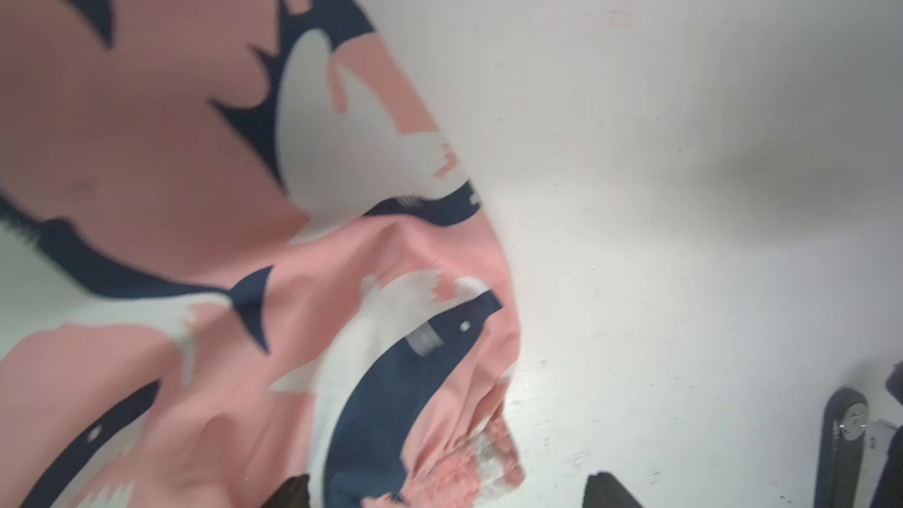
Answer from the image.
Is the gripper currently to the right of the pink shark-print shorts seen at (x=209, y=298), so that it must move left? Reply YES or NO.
YES
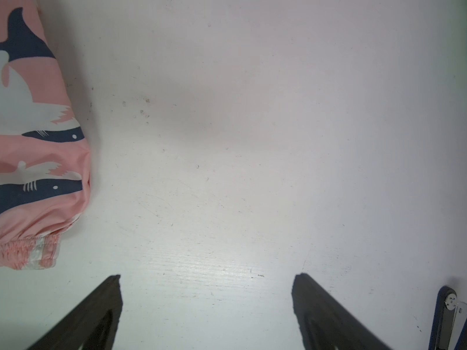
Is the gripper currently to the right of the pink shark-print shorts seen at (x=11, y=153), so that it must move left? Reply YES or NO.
YES
